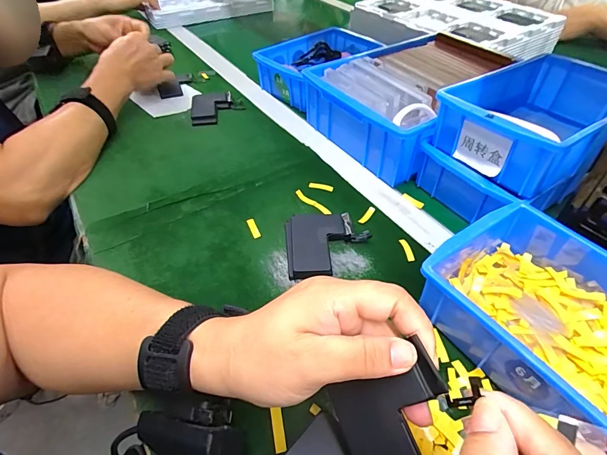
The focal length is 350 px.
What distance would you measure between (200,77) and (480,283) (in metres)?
0.606

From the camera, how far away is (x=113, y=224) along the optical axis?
1.282 feet

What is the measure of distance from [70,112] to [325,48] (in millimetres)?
430

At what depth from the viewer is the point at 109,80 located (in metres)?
0.503

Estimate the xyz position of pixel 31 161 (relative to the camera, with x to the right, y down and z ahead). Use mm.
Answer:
(-308, -75, 396)

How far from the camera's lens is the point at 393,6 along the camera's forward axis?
770mm

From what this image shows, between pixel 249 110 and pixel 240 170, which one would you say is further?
pixel 249 110

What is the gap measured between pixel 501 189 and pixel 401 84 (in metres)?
0.209

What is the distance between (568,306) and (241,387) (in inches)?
10.54

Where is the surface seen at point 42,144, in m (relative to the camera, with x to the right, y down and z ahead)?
(-0.307, -0.098, 0.411)

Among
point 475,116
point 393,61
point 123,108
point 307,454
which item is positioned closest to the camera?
point 307,454

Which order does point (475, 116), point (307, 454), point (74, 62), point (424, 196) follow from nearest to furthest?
point (307, 454) → point (475, 116) → point (424, 196) → point (74, 62)

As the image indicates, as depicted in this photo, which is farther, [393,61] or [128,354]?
[393,61]

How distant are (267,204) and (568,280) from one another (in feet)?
0.993

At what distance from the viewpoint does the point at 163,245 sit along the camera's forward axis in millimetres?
371

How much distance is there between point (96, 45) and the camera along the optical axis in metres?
0.639

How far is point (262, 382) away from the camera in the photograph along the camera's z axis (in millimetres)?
168

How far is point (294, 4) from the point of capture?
1.258 m

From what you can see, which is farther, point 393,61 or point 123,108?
point 123,108

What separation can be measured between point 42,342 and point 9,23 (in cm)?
67.8

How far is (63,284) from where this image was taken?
25.5 cm

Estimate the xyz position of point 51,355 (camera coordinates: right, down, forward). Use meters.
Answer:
(-0.164, 0.083, 0.227)

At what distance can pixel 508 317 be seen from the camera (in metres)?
0.282
